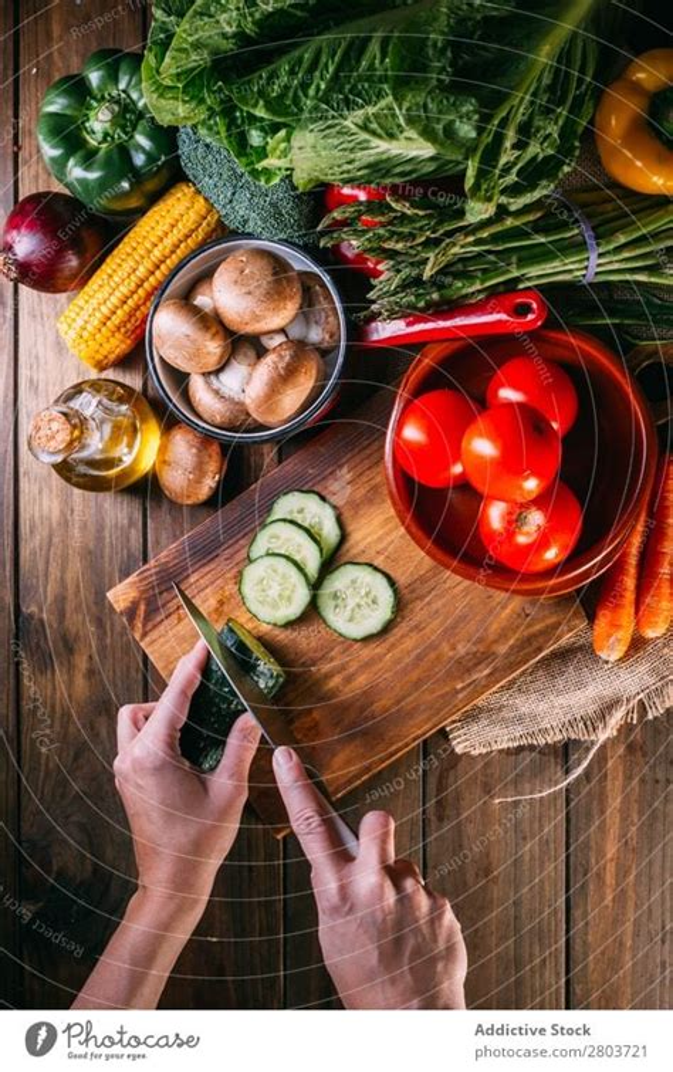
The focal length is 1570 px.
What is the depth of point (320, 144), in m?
0.88
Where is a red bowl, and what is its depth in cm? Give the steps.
Position in the image: (585, 459)
Endpoints: (406, 530), (645, 402)
Size in the image = sqrt((645 - 406)**2 + (530 - 402)**2) = 271 px
Physical size ~ 16.7 cm
Distance = focal length * physical size / size in the image = 1570 * 16.7 / 271 = 96.7 cm
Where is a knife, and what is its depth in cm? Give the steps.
Position in the image: (261, 713)
Endpoints: (173, 582), (358, 849)
Size in the image = sqrt((358 - 173)**2 + (849 - 582)**2) = 325 px
Physical size ~ 20.4 cm
Distance = focal length * physical size / size in the image = 1570 * 20.4 / 325 = 98.5 cm
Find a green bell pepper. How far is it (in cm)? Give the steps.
Position in the image: (107, 137)
Endpoints: (84, 66), (132, 215)
Size in the image = sqrt((132 - 84)**2 + (215 - 66)**2) = 157 px
Physical size ~ 10.1 cm
Distance = focal length * physical size / size in the image = 1570 * 10.1 / 157 = 101.0 cm
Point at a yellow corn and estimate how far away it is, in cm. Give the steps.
Position in the image: (137, 277)
Endpoints: (77, 355), (199, 193)
Size in the image = sqrt((199 - 77)**2 + (355 - 193)**2) = 203 px
Physical size ~ 13.1 cm
Distance = focal length * physical size / size in the image = 1570 * 13.1 / 203 = 101.3 cm
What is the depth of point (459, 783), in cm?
104.5
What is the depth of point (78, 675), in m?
1.06
